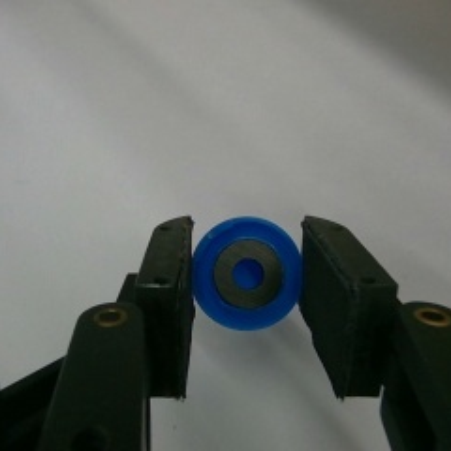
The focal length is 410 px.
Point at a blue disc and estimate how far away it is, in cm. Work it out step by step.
Pixel: (243, 235)
Opposite edges: (247, 217), (247, 329)
Size in pixels = 329 − 217 = 112 px
Physical size ≈ 2.4 cm
Distance = focal length × physical size ÷ size in pixels = 410 × 2.4 ÷ 112 = 8.8 cm
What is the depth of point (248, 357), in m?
0.124
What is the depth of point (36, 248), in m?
0.145
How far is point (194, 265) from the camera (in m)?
0.092
